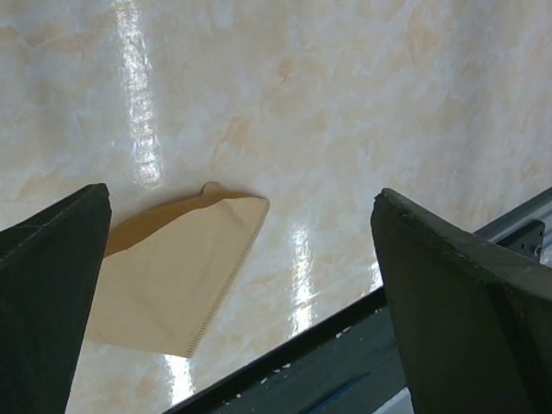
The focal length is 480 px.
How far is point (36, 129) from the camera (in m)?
0.221
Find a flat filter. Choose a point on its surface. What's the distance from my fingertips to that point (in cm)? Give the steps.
Where the fingertips would meet: pixel (237, 201), depth ≈ 14.9 cm
Flat filter: pixel (172, 274), depth ≈ 27.2 cm
Forward = object depth - fingertip depth = 27.2 - 14.9 = 12.3 cm
Right of the fingertips ≈ -3.6 cm
Down from the fingertips ≈ 5.8 cm
Straight-line distance = sqrt(forward^2 + right^2 + down^2) = sqrt(12.3^2 + (-3.6)^2 + 5.8^2) = 14.1 cm
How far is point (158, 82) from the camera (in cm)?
24.9
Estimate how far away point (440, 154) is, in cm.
41.4
